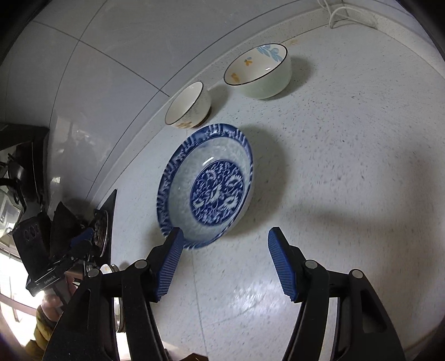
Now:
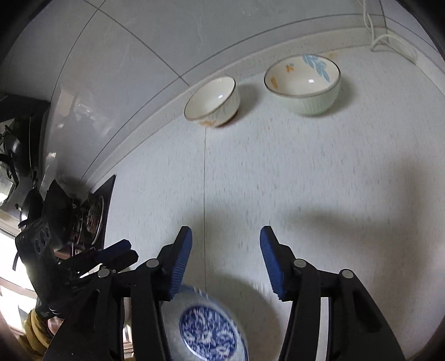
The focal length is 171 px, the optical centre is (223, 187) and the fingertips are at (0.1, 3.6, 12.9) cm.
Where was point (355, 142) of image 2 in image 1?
[314, 111]
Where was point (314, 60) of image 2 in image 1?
[268, 48]
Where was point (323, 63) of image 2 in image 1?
[276, 49]
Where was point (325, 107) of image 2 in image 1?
[283, 87]
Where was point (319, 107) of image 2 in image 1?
[276, 88]
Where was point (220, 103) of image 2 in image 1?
[191, 105]
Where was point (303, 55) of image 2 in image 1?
[257, 46]
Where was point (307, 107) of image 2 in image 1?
[266, 90]
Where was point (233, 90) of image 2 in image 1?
[201, 92]
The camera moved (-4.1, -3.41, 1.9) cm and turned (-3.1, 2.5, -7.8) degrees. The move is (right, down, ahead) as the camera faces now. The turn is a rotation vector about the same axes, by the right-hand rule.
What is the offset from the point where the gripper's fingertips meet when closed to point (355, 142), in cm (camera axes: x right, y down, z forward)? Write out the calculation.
Same point in image 1: (314, 111)
Lens distortion: too large to triangulate
Estimated depth ≈ 15.9 cm
Right of the camera ≈ 16.2 cm
Down from the camera ≈ -5.5 cm
From the fingertips = (right, down, depth) - fingertips = (16.2, -5.5, 15.9) - (0.1, 3.6, 12.9) = (16.1, -9.1, 3.0) cm
Between the fingers? no
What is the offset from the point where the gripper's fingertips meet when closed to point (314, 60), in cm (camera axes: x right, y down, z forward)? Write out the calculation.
Same point in image 1: (268, 48)
Lens distortion: too large to triangulate
Estimated depth ≈ 17.0 cm
Right of the camera ≈ 13.3 cm
Down from the camera ≈ -18.4 cm
From the fingertips = (right, down, depth) - fingertips = (13.3, -18.4, 17.0) - (0.1, 3.6, 12.9) = (13.2, -22.0, 4.1) cm
Between the fingers? no
